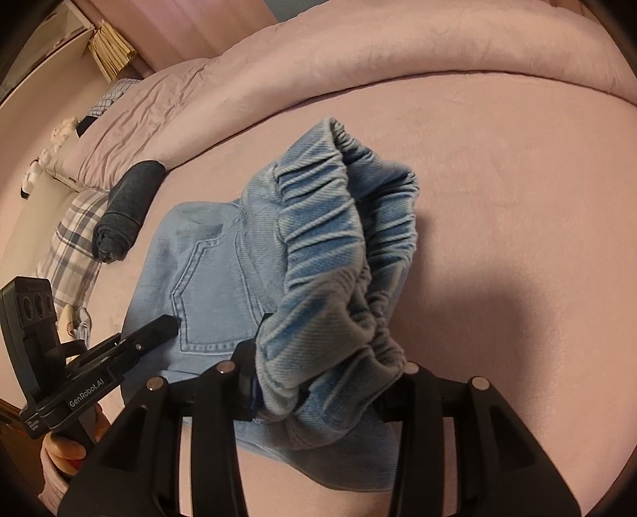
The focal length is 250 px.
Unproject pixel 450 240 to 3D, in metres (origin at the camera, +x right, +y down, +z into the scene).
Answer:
(0.076, -0.011, 0.129)

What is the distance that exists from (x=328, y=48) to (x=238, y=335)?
1.034 ft

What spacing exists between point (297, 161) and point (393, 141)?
0.138m

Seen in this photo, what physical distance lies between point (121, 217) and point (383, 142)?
1.456 feet

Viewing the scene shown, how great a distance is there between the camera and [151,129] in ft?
1.804

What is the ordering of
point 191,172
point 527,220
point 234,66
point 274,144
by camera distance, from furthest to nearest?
point 234,66
point 191,172
point 274,144
point 527,220

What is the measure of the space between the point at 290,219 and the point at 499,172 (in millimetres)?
151

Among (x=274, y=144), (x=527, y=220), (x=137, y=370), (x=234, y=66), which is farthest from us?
(x=234, y=66)

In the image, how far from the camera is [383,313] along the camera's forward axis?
0.283 ft

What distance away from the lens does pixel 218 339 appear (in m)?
0.155

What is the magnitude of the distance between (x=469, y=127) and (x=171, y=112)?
0.792 metres

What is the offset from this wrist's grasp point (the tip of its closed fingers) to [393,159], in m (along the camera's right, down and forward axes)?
(0.057, -0.114, 0.046)

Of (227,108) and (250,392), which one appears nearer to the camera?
(250,392)

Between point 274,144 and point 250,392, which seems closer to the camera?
point 250,392

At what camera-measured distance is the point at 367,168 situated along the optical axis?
97 mm

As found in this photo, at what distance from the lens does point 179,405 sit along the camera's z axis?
2.50 inches

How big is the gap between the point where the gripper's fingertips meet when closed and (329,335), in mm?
65

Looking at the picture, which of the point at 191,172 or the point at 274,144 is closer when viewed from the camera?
the point at 274,144

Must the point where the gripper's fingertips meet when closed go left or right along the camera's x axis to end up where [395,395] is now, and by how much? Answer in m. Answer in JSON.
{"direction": "right", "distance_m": 0.025}

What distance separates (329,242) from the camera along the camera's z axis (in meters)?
0.076

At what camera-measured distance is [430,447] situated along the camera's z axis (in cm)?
4.3

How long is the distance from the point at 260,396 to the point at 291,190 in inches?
2.80

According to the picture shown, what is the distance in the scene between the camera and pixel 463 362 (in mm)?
98

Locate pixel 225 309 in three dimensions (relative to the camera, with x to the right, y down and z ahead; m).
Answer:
(-0.065, 0.035, 0.163)

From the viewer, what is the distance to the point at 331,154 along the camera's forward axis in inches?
3.19

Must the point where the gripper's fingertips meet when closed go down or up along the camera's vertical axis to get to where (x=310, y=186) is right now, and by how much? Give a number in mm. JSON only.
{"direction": "up", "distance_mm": 61}

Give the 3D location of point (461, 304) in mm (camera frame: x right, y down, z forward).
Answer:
(73, 23, 111)
